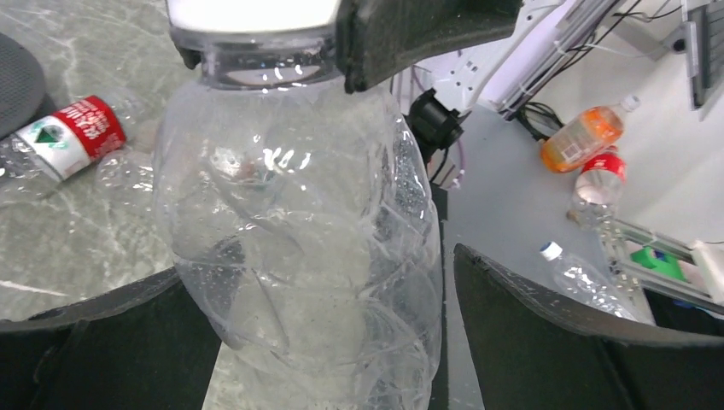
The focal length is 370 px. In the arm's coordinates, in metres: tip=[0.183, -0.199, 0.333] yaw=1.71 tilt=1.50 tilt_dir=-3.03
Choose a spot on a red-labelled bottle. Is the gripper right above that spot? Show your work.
Red-labelled bottle: pixel (64, 137)
Where the gripper would land: (254, 382)
Error right in the image ~ -0.253 m
Error up in the image ~ 0.221 m
Image right, in the arm's axes = (cos(yaw), sin(yaw)) = (cos(1.71), sin(1.71)) = (-0.139, 0.990)
Image up, in the arm's axes = (-sin(yaw), cos(yaw)) = (-0.990, -0.139)
Move = error right * image right + error up * image up = -0.253 * (-0.139, 0.990) + 0.221 * (-0.990, -0.139) = (-0.184, -0.281) m
New position = tip + move = (0.183, -0.199) + (-0.184, -0.281) = (-0.001, -0.480) m
Distance to move = sqrt((-0.184)**2 + (-0.281)**2) = 0.336 m
Lined up (within 0.02 m)? 0.336 >= 0.02, so no
